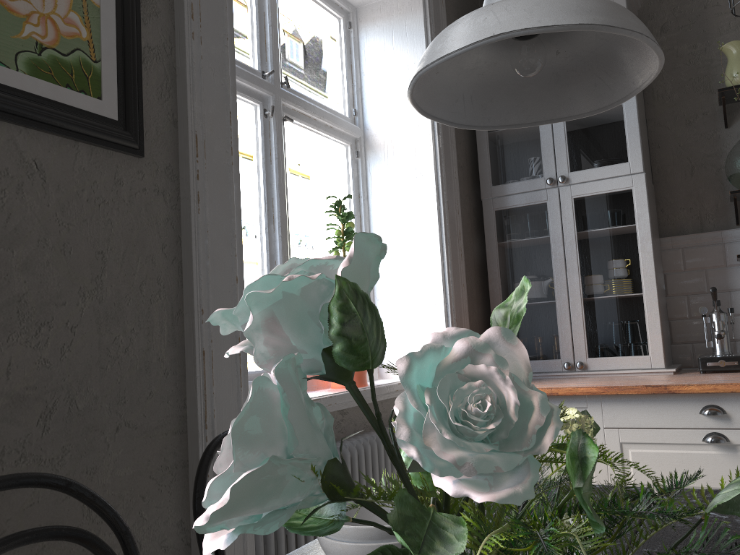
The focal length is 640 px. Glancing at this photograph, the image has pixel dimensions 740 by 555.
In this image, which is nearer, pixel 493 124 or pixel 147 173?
pixel 493 124

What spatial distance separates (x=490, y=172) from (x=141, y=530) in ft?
8.06

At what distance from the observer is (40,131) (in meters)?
1.26

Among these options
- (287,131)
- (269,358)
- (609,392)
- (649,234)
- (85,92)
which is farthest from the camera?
(287,131)

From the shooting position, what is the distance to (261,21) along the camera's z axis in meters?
2.58

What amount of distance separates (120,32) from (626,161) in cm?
231

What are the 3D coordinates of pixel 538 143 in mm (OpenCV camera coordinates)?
(705, -674, 3216)

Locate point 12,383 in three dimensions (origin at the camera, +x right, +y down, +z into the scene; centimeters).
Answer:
(-70, 19, 116)

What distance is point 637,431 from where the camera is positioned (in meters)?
2.49

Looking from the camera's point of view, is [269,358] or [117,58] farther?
[117,58]

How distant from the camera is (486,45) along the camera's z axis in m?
1.05

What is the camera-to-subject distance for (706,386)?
2.34m

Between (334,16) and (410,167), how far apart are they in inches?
33.8

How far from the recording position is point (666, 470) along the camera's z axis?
2.44 meters

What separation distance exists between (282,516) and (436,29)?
3.11m

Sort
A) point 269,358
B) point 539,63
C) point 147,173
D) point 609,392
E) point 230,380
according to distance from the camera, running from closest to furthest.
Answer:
point 269,358 < point 539,63 < point 147,173 < point 230,380 < point 609,392

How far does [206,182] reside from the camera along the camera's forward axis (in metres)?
1.61

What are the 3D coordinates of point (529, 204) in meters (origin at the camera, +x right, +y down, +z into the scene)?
(0.66, -0.36, 3.21)

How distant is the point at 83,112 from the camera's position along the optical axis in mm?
1339

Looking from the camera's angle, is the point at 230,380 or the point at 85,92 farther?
the point at 230,380

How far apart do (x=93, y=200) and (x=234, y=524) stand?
4.00 ft

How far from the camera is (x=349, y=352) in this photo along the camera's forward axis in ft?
1.02

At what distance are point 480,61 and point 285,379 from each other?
0.89 m
